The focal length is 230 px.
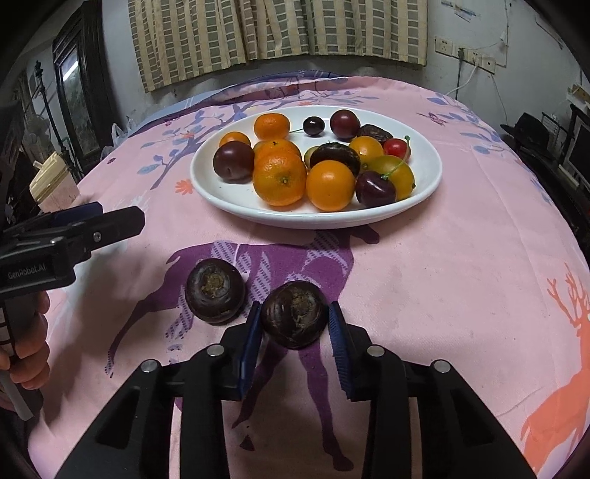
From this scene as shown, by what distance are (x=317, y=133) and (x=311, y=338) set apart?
250mm

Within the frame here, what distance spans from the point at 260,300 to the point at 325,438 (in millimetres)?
91

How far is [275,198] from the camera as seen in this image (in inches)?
6.49

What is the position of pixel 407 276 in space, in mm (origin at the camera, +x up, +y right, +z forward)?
(-17, 73, 137)

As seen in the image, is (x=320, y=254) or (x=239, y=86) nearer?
(x=320, y=254)

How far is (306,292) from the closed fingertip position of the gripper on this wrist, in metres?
0.020

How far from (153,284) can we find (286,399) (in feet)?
0.426

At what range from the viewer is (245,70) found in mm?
827

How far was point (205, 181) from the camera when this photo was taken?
19.5 cm

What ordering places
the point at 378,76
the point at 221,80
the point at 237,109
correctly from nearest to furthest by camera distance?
the point at 237,109 < the point at 378,76 < the point at 221,80

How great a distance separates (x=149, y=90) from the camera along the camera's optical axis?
2.780 feet

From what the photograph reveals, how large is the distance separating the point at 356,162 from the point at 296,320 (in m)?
0.127

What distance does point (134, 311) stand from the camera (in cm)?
13.9

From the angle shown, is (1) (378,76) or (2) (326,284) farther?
(1) (378,76)

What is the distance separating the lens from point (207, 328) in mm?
130

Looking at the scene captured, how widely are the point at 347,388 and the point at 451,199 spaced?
0.639ft

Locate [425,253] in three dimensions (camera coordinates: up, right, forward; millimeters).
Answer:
(-2, 93, 146)

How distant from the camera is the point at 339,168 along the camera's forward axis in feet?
0.495

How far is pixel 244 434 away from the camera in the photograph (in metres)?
0.088

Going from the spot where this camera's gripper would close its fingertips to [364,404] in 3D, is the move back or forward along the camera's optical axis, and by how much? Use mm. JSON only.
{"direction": "back", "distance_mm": 35}

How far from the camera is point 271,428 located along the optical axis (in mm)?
90

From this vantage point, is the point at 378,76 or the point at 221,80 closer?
the point at 378,76

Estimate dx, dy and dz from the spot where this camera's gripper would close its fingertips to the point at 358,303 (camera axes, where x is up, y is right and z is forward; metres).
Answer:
(0.005, 0.036, 0.001)

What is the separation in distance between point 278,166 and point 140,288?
0.479ft

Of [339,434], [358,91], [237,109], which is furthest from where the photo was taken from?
[358,91]

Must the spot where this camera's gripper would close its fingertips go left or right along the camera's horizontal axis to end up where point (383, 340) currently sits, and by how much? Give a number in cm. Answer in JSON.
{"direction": "right", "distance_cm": 4.8}

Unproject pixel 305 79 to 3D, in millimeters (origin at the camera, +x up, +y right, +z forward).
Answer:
(414, 21, 434)
